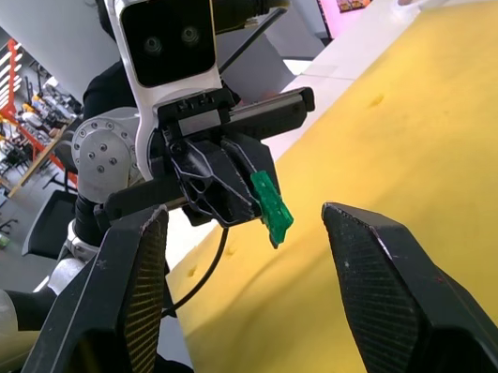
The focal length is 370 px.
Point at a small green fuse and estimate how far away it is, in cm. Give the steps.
Pixel: (271, 207)
Opposite edges: (258, 171), (284, 236)
Size in pixels = sqrt((284 - 258)^2 + (236 - 171)^2) = 70 px
True size: about 2.2 cm
Depth = focal length * true size / size in pixels = 370 * 2.2 / 70 = 11.6 cm
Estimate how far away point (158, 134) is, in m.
0.177
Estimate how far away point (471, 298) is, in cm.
6.2
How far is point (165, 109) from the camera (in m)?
0.174
